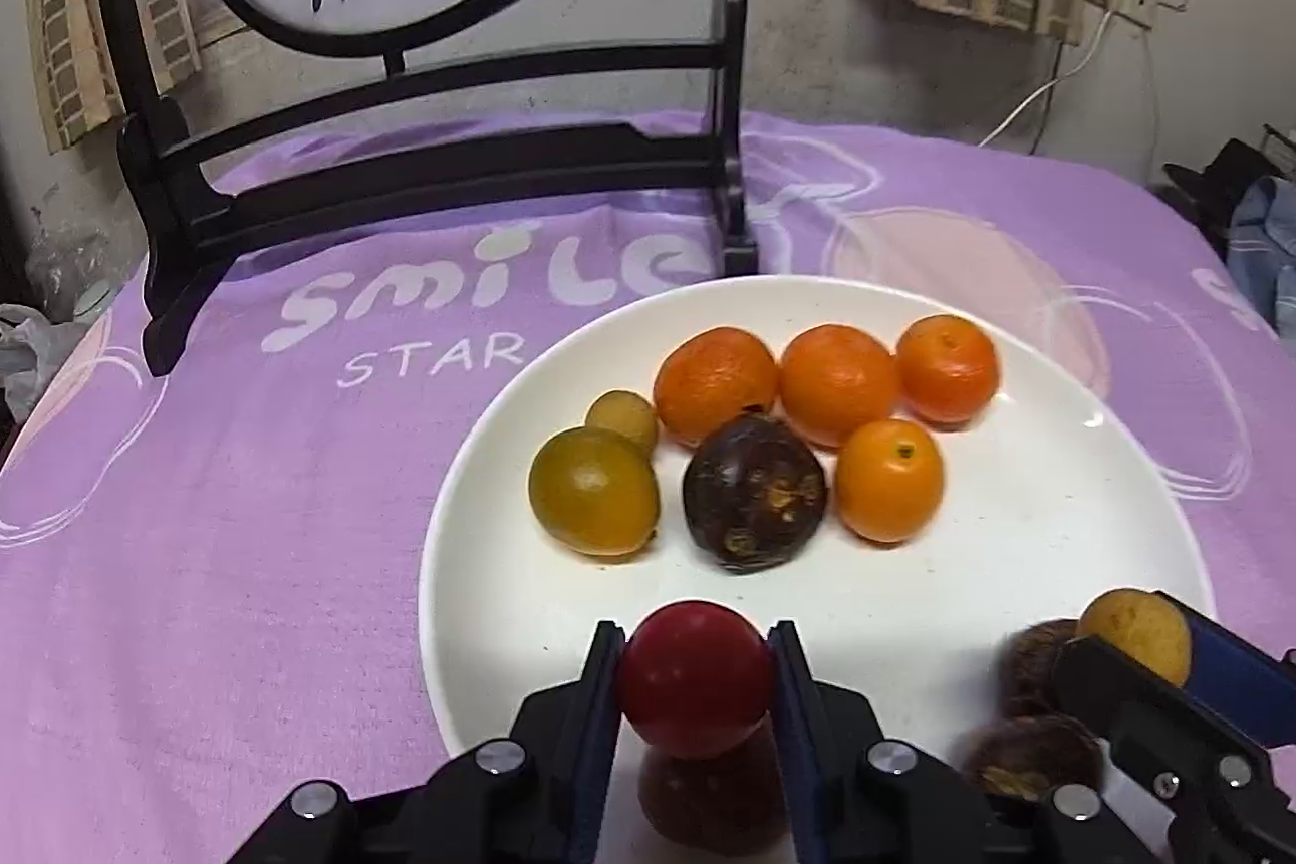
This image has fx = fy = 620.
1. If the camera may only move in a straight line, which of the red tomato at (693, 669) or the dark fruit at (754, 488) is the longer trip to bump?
The dark fruit.
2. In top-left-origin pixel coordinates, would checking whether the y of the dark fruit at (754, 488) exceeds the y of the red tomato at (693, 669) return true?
No.
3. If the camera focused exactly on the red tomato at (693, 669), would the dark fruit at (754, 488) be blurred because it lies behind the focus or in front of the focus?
Behind the focus.
